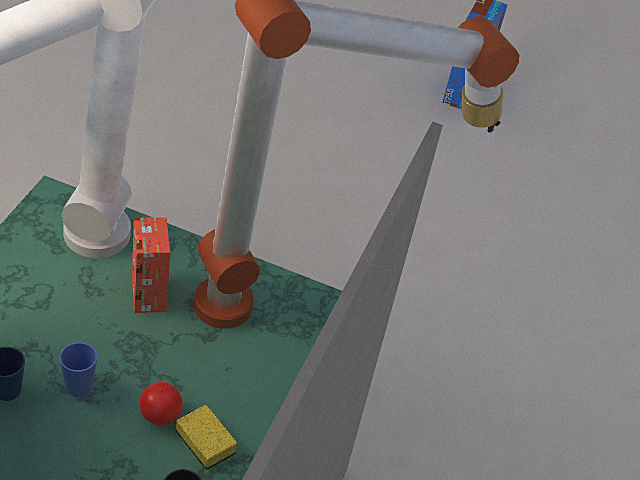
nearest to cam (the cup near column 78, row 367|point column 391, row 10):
the cup near column 78, row 367
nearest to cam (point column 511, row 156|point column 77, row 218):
point column 77, row 218
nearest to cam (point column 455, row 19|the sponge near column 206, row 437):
the sponge near column 206, row 437
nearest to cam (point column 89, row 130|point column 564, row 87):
point column 89, row 130
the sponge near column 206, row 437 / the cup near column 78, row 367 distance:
0.29 m
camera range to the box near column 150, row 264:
2.22 m
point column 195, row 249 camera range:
2.46 m
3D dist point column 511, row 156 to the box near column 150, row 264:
1.88 m
